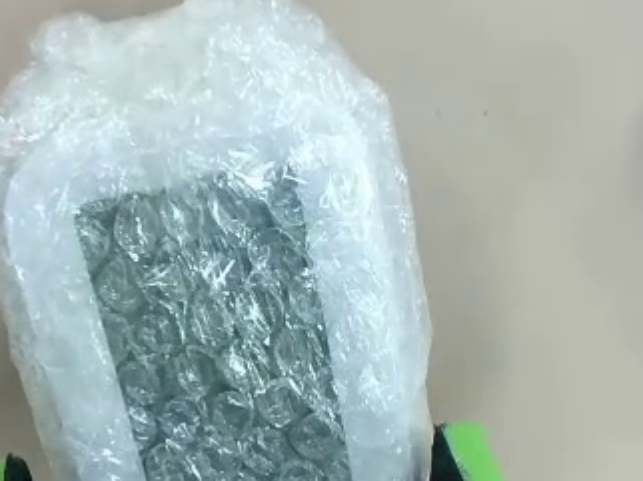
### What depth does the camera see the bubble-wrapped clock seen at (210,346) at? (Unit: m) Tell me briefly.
0.131 m, roughly.

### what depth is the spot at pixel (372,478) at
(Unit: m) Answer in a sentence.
That's 0.143 m.

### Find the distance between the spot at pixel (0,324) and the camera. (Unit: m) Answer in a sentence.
Its depth is about 0.177 m.

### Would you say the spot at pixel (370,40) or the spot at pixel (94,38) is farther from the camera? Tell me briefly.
Probably the spot at pixel (370,40).

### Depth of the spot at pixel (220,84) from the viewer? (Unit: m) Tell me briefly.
Around 0.124 m.

